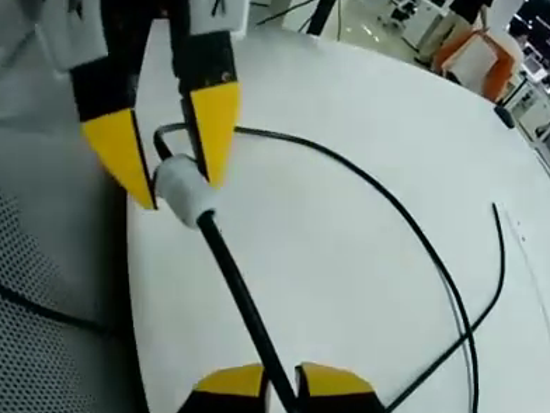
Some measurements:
Query: How wide is the gland from the gripper's point of view? No need to be exact.
Result: 19 mm
Query: How far away does the gland sit from the point where this was shot? No need to be exact.
Result: 112 mm
